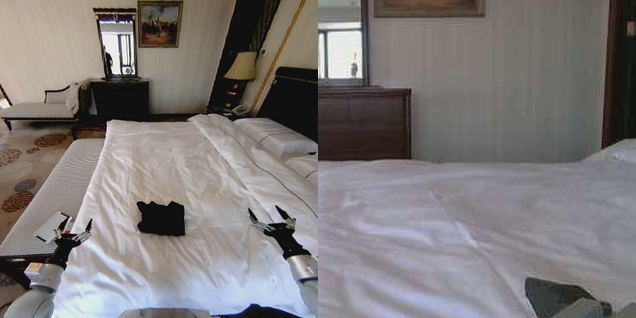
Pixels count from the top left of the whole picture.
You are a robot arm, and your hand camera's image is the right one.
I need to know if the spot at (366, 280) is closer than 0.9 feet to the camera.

no

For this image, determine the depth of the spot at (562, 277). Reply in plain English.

Roughly 2.3 feet.

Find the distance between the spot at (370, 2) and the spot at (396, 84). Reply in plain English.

It's about 2.0 feet.

